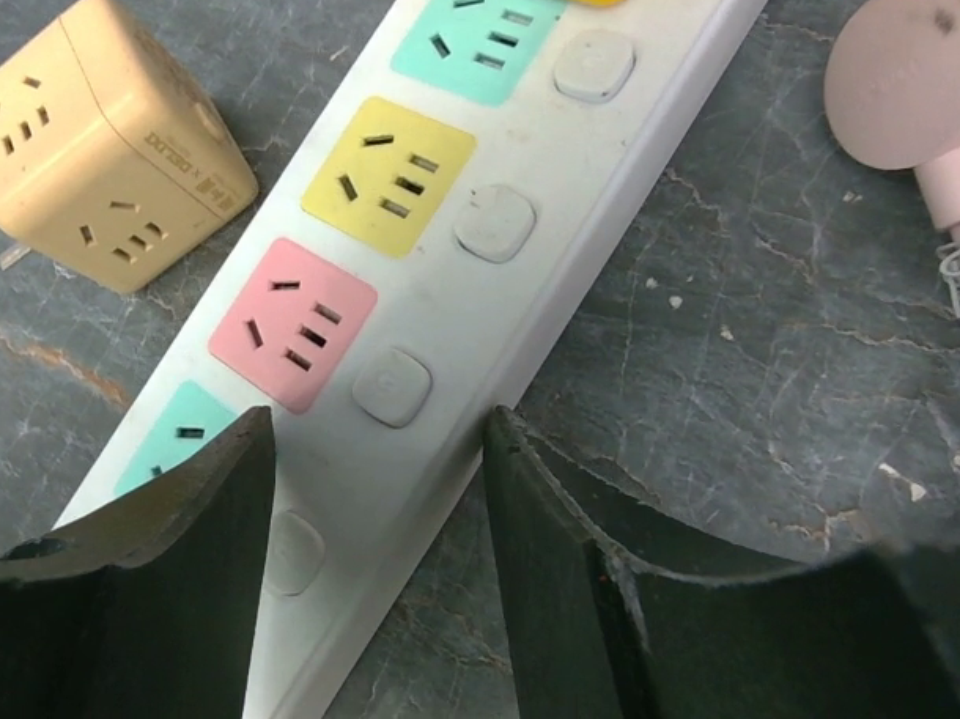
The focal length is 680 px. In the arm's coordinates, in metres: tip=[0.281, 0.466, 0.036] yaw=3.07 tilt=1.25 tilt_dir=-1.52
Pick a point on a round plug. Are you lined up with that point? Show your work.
Round plug: pixel (938, 70)
Going straight down, the gripper lands at: (379, 419)
Error right in the image: about 0.115 m
Error up in the image: about 0.058 m
Image right, in the arm's axes = (cos(yaw), sin(yaw)) = (cos(3.07), sin(3.07)) = (-0.997, 0.072)
Image up, in the arm's axes = (-sin(yaw), cos(yaw)) = (-0.072, -0.997)
Move = error right * image right + error up * image up = 0.115 * (-0.997, 0.072) + 0.058 * (-0.072, -0.997) = (-0.119, -0.050) m
Target = tip + move = (0.281, 0.466) + (-0.119, -0.050) = (0.162, 0.416) m
Length of the move = sqrt((-0.119)^2 + (-0.050)^2) = 0.129 m
Lined up (within 0.02 m)? 0.129 >= 0.02, so no
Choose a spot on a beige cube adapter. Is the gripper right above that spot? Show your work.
Beige cube adapter: pixel (109, 164)
Going straight down, the gripper lands at: (379, 419)
Error right in the image: about -0.068 m
Error up in the image: about 0.067 m
Image right, in the arm's axes = (cos(yaw), sin(yaw)) = (cos(3.07), sin(3.07)) = (-0.997, 0.072)
Image up, in the arm's axes = (-sin(yaw), cos(yaw)) = (-0.072, -0.997)
Move = error right * image right + error up * image up = -0.068 * (-0.997, 0.072) + 0.067 * (-0.072, -0.997) = (0.063, -0.072) m
Target = tip + move = (0.281, 0.466) + (0.063, -0.072) = (0.344, 0.394) m
Length of the move = sqrt(0.063^2 + (-0.072)^2) = 0.096 m
Lined up (within 0.02 m)? 0.096 >= 0.02, so no
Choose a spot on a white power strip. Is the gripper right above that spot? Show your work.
White power strip: pixel (452, 342)
Going straight down, the gripper lands at: (379, 419)
Error right in the image: about 0.018 m
Error up in the image: about 0.014 m
Image right, in the arm's axes = (cos(yaw), sin(yaw)) = (cos(3.07), sin(3.07)) = (-0.997, 0.072)
Image up, in the arm's axes = (-sin(yaw), cos(yaw)) = (-0.072, -0.997)
Move = error right * image right + error up * image up = 0.018 * (-0.997, 0.072) + 0.014 * (-0.072, -0.997) = (-0.019, -0.013) m
Target = tip + move = (0.281, 0.466) + (-0.019, -0.013) = (0.262, 0.453) m
Length of the move = sqrt((-0.019)^2 + (-0.013)^2) = 0.023 m
Lined up (within 0.02 m)? 0.023 >= 0.02, so no
